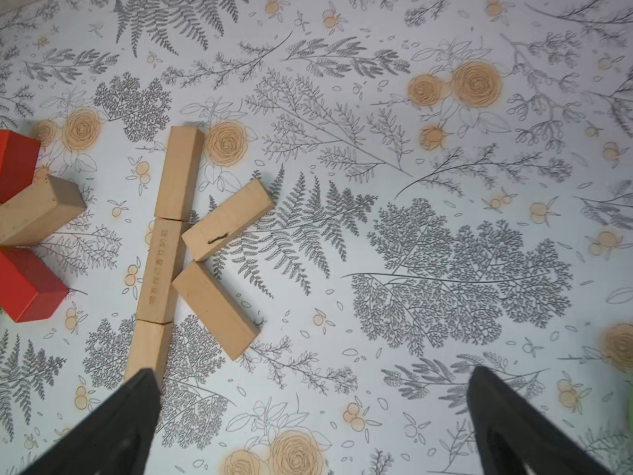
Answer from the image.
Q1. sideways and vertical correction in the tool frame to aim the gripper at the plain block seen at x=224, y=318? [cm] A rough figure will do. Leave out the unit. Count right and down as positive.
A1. -7, 9

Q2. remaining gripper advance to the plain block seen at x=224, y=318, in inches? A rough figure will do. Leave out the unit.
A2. 5

